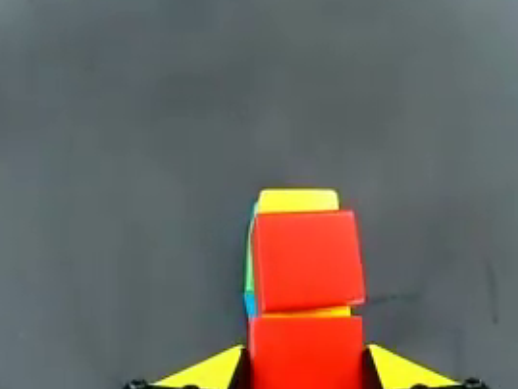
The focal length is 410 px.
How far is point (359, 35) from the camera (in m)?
0.30
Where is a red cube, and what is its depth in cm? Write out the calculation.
Location: (305, 251)
Opposite edges: (255, 263), (361, 257)
Size in pixels = √((361 − 255)² + (263 − 257)²) = 106 px
True size ≈ 2.9 cm
Distance = focal length × true size / size in pixels = 410 × 2.9 / 106 = 11.2 cm
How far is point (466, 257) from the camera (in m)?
0.26
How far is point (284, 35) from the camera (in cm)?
28.5
